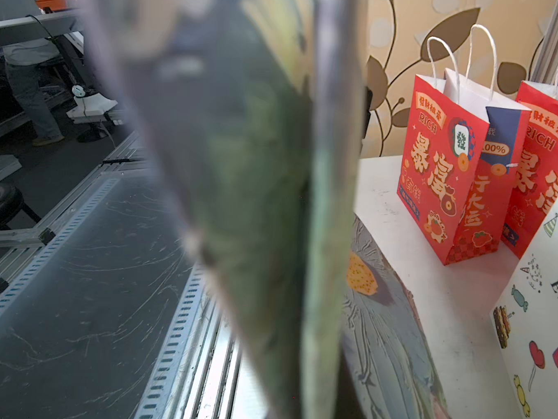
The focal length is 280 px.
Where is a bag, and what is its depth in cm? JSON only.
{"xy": [466, 131], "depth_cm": 39.8}
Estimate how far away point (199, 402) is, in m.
0.381
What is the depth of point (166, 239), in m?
0.624
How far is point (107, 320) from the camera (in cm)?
48.5
